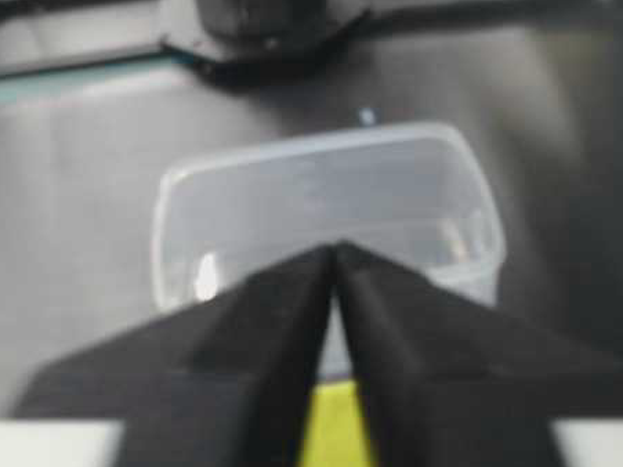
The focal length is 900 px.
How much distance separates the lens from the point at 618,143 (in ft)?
2.099

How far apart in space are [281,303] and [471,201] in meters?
0.454

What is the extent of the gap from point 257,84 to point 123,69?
5.36 inches

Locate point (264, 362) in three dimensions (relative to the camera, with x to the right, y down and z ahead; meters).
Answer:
(-0.005, 0.013, 0.091)

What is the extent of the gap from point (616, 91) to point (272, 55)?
283mm

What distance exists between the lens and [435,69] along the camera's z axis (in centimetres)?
73.5

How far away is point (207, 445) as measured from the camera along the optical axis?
0.079 metres

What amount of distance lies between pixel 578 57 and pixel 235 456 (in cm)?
70.0

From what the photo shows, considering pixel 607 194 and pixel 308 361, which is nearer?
pixel 308 361

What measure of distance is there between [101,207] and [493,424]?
604 mm

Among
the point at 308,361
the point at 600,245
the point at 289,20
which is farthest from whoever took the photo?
the point at 289,20

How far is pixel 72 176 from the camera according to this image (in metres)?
0.689

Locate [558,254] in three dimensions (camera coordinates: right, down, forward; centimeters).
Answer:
(15.7, 1.4, 56.7)

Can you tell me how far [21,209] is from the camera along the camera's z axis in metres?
0.668

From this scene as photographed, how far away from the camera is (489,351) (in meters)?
0.092

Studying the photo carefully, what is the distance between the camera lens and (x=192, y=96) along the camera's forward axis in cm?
74.7

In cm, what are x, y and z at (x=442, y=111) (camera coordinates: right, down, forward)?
(10.1, -9.5, 69.3)

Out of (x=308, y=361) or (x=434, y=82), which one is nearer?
(x=308, y=361)

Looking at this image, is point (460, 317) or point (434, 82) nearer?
point (460, 317)

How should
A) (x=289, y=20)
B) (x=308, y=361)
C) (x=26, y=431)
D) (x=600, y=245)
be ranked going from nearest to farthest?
(x=26, y=431) → (x=308, y=361) → (x=600, y=245) → (x=289, y=20)

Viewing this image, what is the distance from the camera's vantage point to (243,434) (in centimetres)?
8.0

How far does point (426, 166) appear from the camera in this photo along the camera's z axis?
0.585 m

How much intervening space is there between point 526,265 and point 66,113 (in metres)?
0.406
